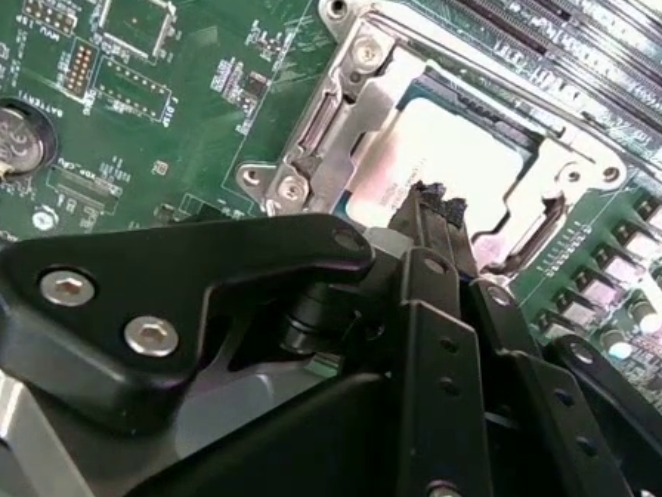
Q: What depth does the camera see pixel (x=132, y=275) at? A rough figure will do. Reply in plain English.
A: Around 8 centimetres.
Q: Out of pixel (x=52, y=295) and pixel (x=574, y=327), which is closer in? Reply in plain English.
A: The nearer one is pixel (x=52, y=295).
Q: What distance is pixel (x=402, y=164) from the camera at? A rough figure will do. Reply in plain English.
A: It's roughly 17 centimetres from the lens.
Q: Give me the range from the camera to pixel (x=111, y=39). A rough figure will do. Reply in plain English.
A: Around 17 centimetres.
Q: How far is pixel (x=111, y=39) to pixel (x=52, y=295)? A rough figure will do. Reply in plain English.
A: Best guess: 11 centimetres.
Q: what depth is pixel (x=410, y=194) at
A rough figure will do. Reply in plain English.
A: Depth: 16 centimetres.
Q: Not the pixel distance, the real one: how far is pixel (x=574, y=327) from pixel (x=132, y=275)? A rough figure will do. Reply in plain English.
A: roughly 16 centimetres
